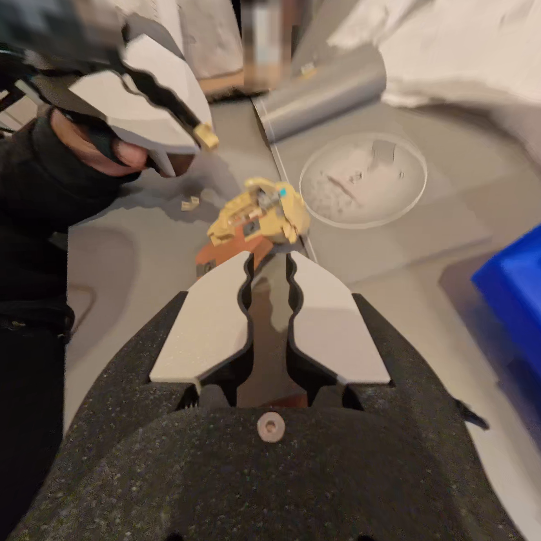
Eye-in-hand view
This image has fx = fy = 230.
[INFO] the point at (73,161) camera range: 8.4 inches
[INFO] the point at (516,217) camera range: 6.4 inches
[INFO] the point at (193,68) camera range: 13.9 inches
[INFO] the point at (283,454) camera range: 1.8 inches
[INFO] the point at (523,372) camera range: 5.1 inches
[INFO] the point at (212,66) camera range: 13.4 inches
